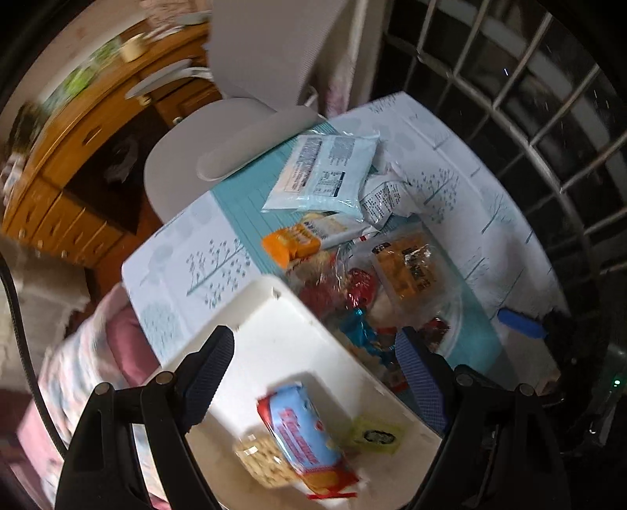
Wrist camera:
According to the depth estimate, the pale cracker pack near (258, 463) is 23cm from the camera.
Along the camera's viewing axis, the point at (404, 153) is 36cm out.
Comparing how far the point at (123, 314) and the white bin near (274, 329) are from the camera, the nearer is the white bin near (274, 329).
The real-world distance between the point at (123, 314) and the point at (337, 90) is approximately 76cm.
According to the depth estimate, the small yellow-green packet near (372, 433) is 25cm from the camera.
